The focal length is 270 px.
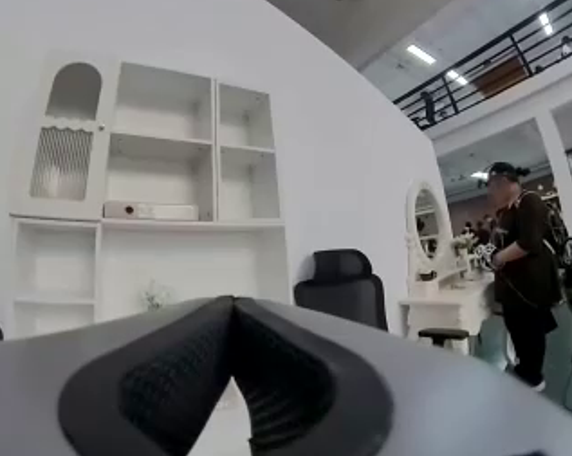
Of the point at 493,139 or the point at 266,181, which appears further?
the point at 493,139

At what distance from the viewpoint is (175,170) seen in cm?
111.8

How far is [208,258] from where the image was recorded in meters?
1.171

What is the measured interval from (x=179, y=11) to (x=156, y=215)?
123.8cm

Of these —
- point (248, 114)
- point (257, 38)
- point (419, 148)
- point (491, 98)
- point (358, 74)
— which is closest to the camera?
point (248, 114)

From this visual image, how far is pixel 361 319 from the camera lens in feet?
4.627

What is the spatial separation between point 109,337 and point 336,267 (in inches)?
55.25

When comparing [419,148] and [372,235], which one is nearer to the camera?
[372,235]

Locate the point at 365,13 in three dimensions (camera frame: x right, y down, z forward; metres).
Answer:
(1.744, -4.110, 4.323)

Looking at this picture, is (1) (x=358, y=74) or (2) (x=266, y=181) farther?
(1) (x=358, y=74)

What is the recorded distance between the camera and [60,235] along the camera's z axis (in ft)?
2.710

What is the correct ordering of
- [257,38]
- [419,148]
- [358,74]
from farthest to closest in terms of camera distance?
[419,148] > [358,74] > [257,38]

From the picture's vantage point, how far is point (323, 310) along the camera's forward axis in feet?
4.408

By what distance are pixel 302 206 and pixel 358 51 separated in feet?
16.156

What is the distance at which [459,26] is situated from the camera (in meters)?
3.918

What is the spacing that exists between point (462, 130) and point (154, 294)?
4.491 meters

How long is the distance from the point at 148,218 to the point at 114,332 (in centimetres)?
85.3

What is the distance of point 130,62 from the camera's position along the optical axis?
810 millimetres

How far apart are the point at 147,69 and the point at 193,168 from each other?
48.0 centimetres

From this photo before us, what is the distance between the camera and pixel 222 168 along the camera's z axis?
123.9cm

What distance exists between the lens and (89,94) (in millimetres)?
734

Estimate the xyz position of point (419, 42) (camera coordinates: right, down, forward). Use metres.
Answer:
(2.764, -3.449, 4.375)

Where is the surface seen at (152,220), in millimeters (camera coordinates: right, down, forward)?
(-437, -12, 834)
